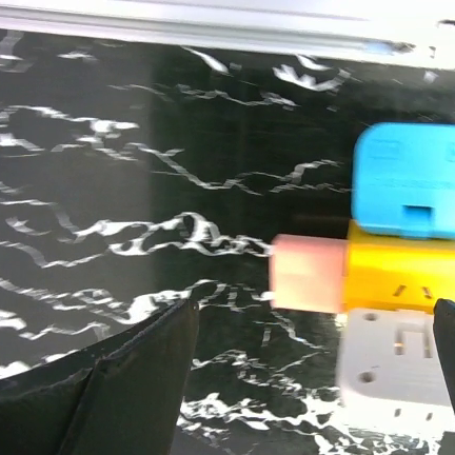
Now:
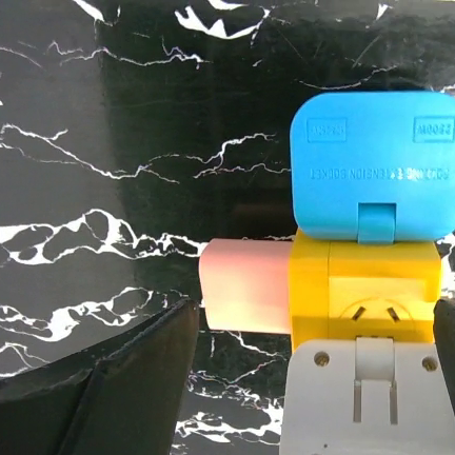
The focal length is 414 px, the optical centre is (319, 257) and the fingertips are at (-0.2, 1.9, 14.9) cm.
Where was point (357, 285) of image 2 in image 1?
[399, 268]
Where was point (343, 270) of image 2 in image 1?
[389, 255]
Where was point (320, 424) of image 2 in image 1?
[371, 355]
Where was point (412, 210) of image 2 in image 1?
[443, 213]
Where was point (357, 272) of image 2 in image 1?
[400, 258]
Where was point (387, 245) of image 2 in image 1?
[422, 240]
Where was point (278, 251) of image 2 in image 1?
[336, 244]
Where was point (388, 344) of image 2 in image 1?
[421, 314]
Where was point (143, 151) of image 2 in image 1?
[236, 168]
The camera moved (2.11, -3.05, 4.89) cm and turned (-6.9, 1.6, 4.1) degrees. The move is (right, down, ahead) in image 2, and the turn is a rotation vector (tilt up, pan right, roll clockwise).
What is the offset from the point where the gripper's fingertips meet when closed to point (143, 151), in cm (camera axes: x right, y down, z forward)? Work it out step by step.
In image 1: (236, 168)
Lens distortion: small
Corrected for the turn = (236, 168) rotated by (6.9, -1.6, -4.1) degrees = (213, 120)
Parallax in x = 213 - 143 = 70 px
Pixels from centre = 213 - 319 = -106 px
Depth = (focal length * move right - pixels from centre * move ahead) / parallax = (414 * 2.11 - (-106) * 4.89) / 70 = (873.54 - (-518.34)) / 70 = 1391.88 / 70 = 19.9 cm
Right of the camera = (x - centre x) * depth / focal length = (143 - 319) * 19.9 / 414 = -8.5 cm
Down from the camera = (y - centre y) * depth / focal length = (151 - 257) * 19.9 / 414 = -5.1 cm
From the fingertips = (right, down, depth) - fingertips = (-8.5, -5.1, 19.9) - (-0.2, 1.9, 14.9) = (-8.3, -7.0, 5.0) cm
Is that point where the fingertips would close? no
